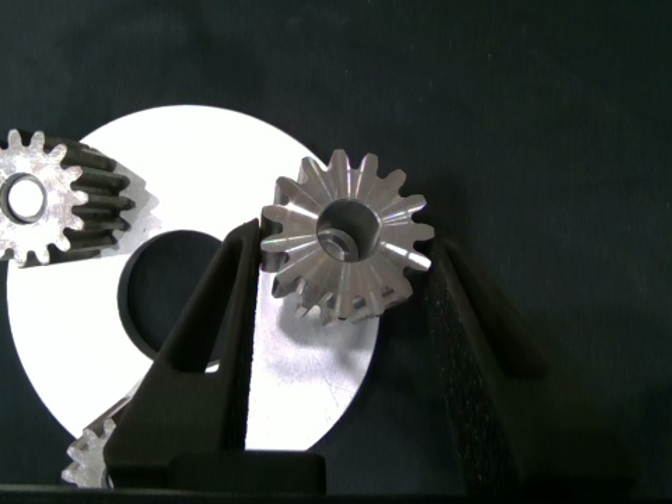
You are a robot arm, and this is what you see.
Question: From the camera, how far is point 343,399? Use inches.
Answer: 6.4 in

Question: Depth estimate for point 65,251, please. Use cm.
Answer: 13.1 cm

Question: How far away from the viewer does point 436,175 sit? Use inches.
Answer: 6.6 in

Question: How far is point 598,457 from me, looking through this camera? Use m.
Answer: 0.069 m

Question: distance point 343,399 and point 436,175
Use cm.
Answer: 8.7 cm

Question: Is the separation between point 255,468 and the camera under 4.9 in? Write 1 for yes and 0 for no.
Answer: 1

